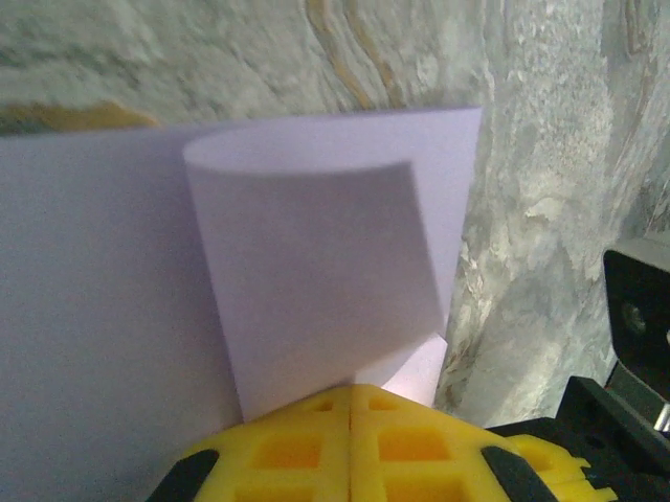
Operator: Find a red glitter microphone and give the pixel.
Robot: no red glitter microphone in view
Operator: Which is at a greater distance from the camera, pixel (228, 63) or pixel (587, 118)?
Robot: pixel (587, 118)
Operator: Give the pixel coordinates of the paper.
Robot: (314, 272)
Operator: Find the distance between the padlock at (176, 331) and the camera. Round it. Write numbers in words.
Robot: no padlock visible
Operator: Is the camera more than 4 centimetres away from pixel (466, 145)?
Robot: yes
